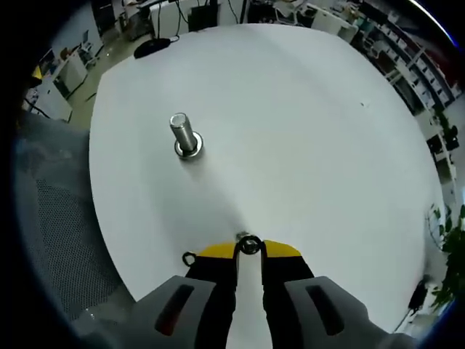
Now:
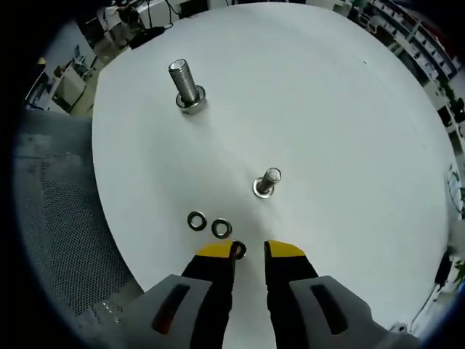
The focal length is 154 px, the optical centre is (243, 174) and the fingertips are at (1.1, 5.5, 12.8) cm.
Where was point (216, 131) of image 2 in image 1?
[213, 179]
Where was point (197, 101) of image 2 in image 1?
[196, 151]
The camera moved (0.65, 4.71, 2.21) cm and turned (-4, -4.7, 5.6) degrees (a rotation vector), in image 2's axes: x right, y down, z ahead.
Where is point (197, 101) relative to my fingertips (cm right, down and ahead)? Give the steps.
Same point in image 1: (196, 151)
Lens distortion: too large to triangulate
Estimated depth ≈ 15.2 cm
Right of the camera ≈ -5.0 cm
Down from the camera ≈ -8.0 cm
Offset = (right, down, depth) - fingertips = (-5.0, -8.0, 15.2) - (1.1, 5.5, 12.8) = (-6.1, -13.5, 2.4) cm
Is that point where the fingertips would close? no
